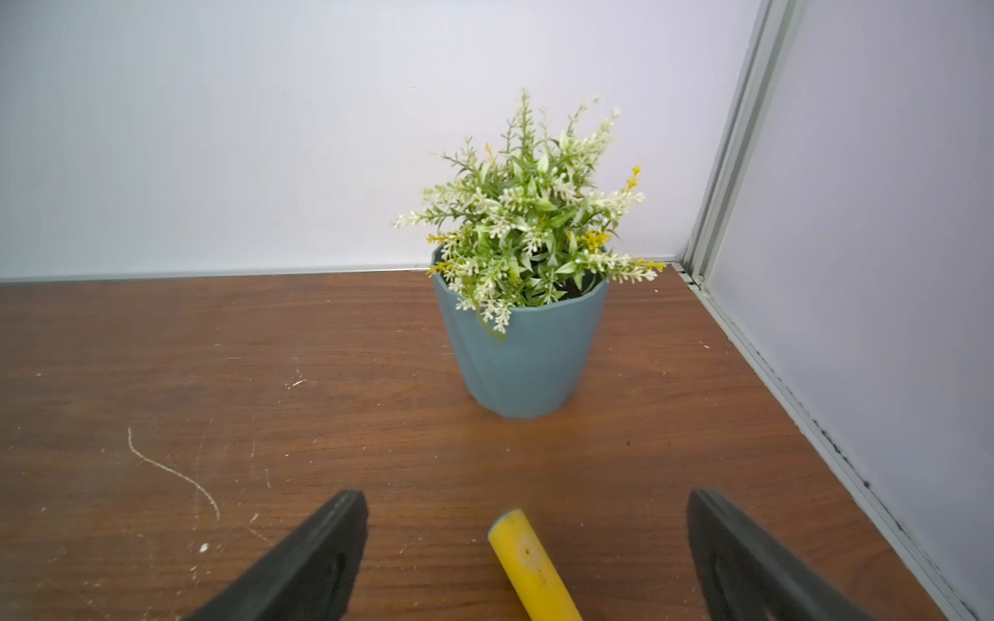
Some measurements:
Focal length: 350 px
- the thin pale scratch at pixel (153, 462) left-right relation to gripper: Left.
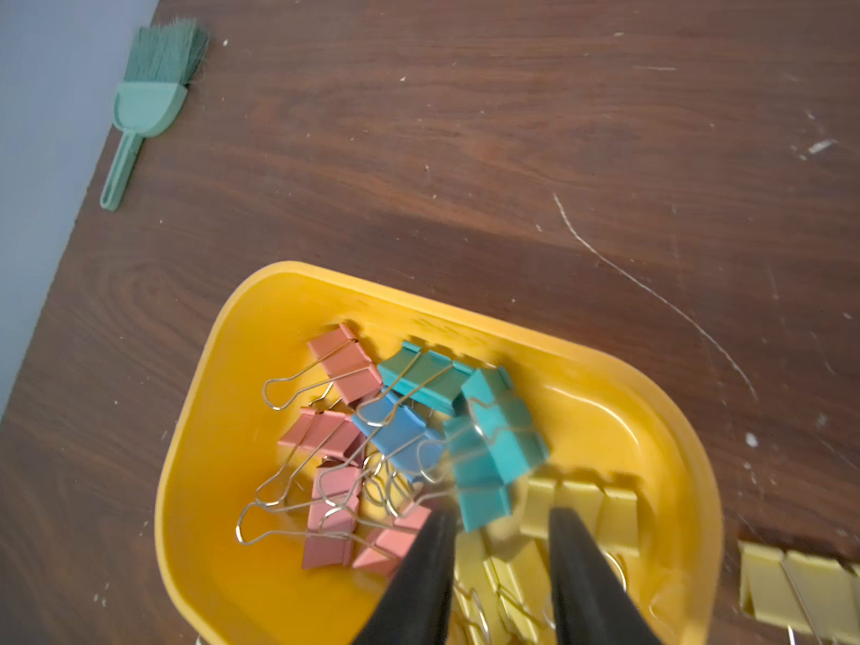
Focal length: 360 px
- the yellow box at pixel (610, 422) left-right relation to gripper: Right.
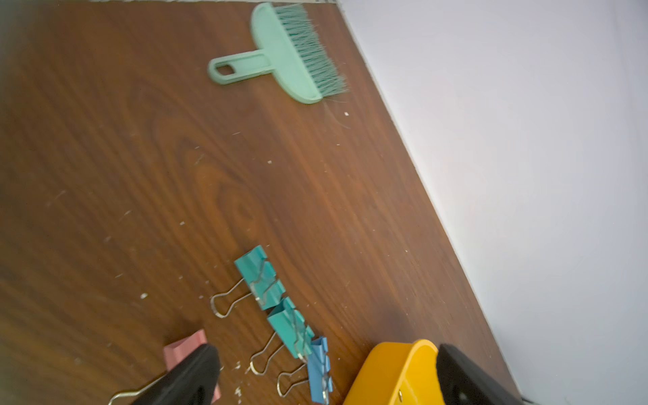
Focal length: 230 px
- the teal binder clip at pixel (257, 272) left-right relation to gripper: Left.
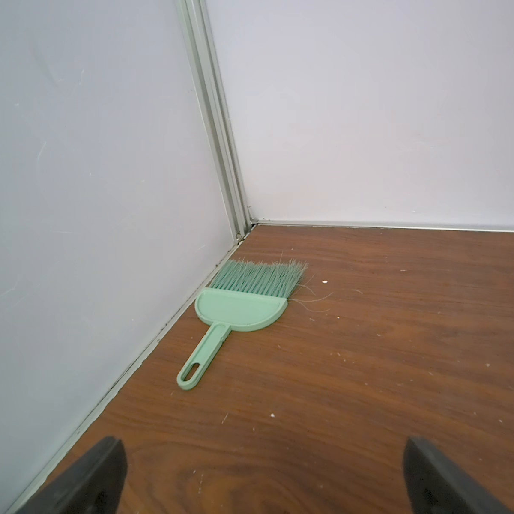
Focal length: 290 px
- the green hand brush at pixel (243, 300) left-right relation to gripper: Left.
